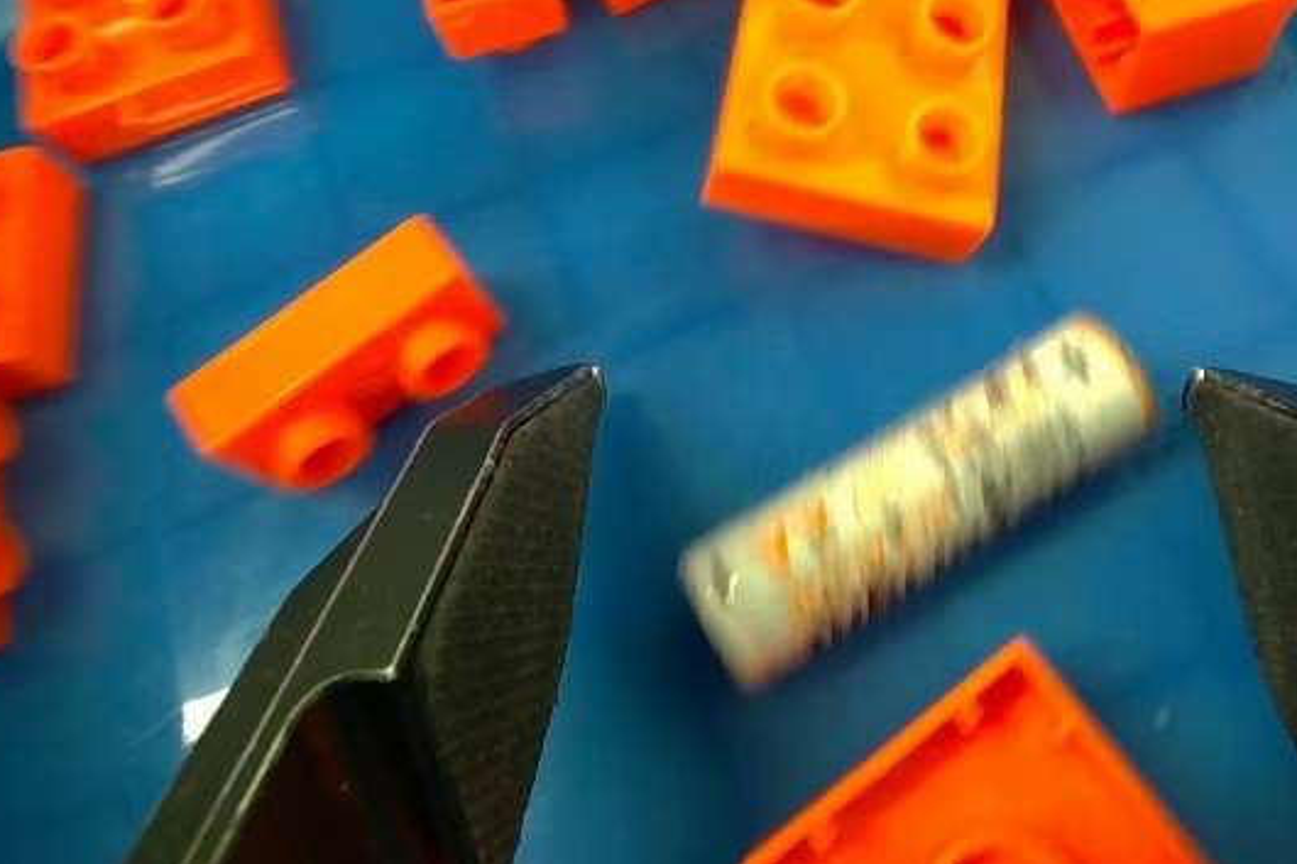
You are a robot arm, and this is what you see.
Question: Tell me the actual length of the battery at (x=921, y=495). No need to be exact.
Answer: 0.05 meters

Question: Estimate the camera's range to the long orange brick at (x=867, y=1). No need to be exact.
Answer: 0.11 meters

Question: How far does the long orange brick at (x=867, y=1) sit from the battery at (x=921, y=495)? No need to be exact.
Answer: 0.06 meters

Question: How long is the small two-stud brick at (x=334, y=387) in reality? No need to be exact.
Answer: 0.03 meters

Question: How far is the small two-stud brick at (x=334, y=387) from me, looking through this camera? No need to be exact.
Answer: 0.10 meters

